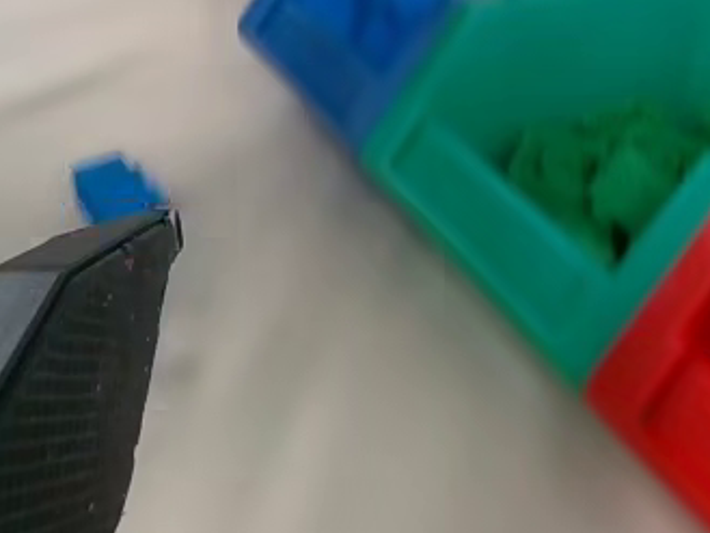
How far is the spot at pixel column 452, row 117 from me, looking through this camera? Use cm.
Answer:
I'd estimate 28.5 cm.
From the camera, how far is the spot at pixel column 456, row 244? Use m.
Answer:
Roughly 0.249 m.
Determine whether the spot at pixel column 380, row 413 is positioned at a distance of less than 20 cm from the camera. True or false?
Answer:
False
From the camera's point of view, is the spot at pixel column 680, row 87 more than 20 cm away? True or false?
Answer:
True
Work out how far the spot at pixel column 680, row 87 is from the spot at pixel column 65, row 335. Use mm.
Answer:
306 mm
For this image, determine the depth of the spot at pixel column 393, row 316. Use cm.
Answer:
Its depth is about 26.7 cm.
